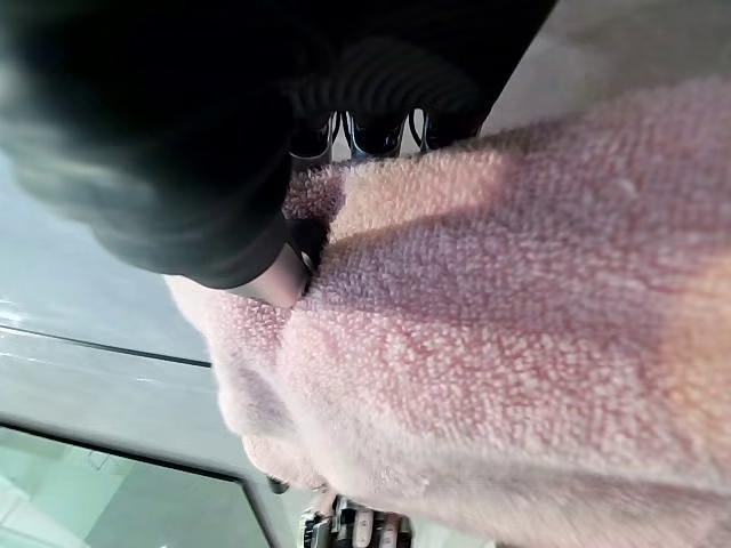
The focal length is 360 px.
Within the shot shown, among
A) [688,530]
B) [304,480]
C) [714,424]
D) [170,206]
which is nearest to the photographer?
[170,206]

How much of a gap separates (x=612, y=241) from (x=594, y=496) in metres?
0.08

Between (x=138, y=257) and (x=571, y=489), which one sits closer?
(x=138, y=257)

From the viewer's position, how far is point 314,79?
0.07 m

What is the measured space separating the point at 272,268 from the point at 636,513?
13.8 centimetres

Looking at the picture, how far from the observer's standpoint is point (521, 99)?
170mm

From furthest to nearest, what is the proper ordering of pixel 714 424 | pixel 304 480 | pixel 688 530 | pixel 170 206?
pixel 304 480 → pixel 688 530 → pixel 714 424 → pixel 170 206

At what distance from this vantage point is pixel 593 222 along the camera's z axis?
10.1 centimetres

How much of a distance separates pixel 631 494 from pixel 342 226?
121mm

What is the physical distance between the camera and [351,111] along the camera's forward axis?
0.09 metres

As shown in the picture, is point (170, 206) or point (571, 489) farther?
point (571, 489)

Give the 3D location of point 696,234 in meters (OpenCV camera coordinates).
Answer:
(0.090, -0.014, 0.091)

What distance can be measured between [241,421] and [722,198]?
6.18 inches

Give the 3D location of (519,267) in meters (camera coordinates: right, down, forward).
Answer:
(0.050, -0.007, 0.103)

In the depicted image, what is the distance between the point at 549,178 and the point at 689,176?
33 millimetres

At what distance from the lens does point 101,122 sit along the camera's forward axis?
0.04 meters

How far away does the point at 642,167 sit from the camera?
0.321 feet

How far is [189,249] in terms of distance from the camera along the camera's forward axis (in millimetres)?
70

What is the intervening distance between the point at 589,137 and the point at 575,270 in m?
0.04

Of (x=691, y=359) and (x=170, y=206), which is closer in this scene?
(x=170, y=206)

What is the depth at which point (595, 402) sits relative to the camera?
0.10 meters

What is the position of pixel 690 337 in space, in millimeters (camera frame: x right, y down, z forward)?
(87, 12, 90)

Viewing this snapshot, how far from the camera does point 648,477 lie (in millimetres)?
101
